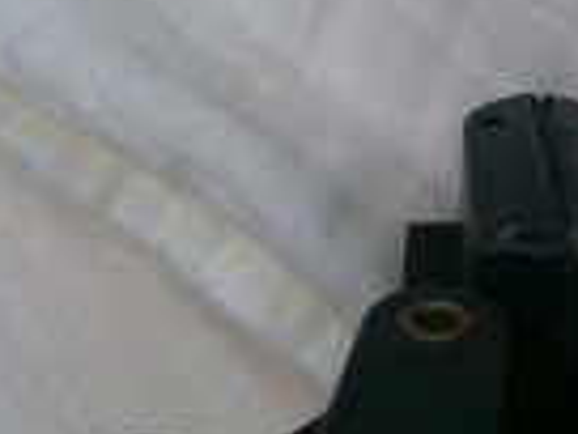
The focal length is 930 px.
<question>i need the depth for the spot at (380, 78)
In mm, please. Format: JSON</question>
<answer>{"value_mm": 100}</answer>
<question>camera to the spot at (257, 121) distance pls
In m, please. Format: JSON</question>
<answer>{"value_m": 0.100}</answer>
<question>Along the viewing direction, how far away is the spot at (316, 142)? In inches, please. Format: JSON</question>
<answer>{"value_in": 3.9}</answer>
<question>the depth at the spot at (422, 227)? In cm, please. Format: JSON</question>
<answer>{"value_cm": 8.7}</answer>
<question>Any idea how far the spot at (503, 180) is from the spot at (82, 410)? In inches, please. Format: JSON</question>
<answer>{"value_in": 2.5}</answer>
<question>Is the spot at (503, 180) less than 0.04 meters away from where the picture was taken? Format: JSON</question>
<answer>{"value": false}</answer>
